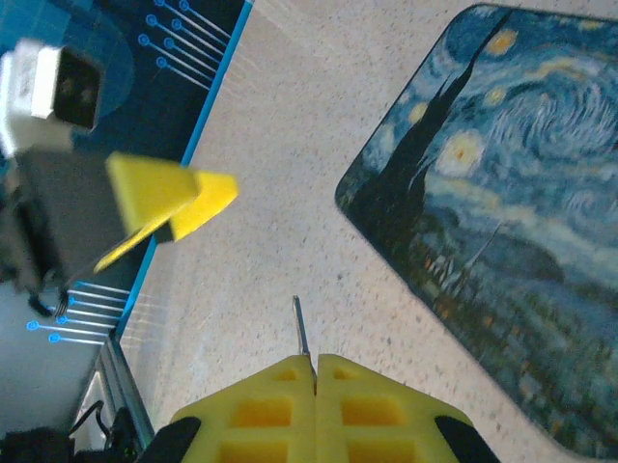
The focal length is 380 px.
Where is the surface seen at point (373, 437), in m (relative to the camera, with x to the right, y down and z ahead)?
(0.010, 0.032, 0.059)

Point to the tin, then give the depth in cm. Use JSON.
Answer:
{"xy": [512, 222], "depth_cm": 14.5}

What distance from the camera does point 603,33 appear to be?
0.459ft

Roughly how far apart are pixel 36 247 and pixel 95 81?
0.12 metres

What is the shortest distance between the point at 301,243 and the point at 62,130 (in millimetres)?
211

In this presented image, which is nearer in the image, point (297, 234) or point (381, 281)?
point (381, 281)

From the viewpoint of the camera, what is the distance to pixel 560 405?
11.8 cm

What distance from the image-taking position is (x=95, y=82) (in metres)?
0.23

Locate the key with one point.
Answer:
[301,328]

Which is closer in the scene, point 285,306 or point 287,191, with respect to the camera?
point 285,306

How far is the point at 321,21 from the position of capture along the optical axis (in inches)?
18.31

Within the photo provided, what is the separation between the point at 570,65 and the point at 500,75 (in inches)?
1.08

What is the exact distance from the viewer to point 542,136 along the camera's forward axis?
14.6 cm

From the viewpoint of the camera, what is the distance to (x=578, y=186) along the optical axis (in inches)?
5.18

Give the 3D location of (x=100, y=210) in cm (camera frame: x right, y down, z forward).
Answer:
(-9.0, -1.1, 16.2)

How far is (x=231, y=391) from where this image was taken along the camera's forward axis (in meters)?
0.07

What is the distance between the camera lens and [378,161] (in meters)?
0.21

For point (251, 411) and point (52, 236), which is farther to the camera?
point (52, 236)

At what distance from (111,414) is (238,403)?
656 mm
